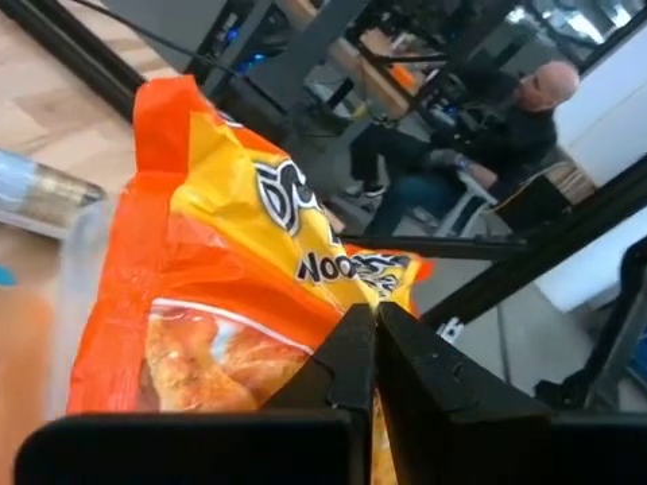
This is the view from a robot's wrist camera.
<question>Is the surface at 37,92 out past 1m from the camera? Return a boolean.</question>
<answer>false</answer>
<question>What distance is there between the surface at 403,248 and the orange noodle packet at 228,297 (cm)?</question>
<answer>roughly 45.2cm</answer>
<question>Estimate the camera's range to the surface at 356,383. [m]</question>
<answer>roughly 0.065m</answer>
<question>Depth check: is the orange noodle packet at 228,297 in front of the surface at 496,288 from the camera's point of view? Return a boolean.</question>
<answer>true</answer>
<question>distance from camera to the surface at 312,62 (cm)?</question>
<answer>roughly 53.4cm</answer>
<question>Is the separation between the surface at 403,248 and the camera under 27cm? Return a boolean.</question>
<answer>false</answer>
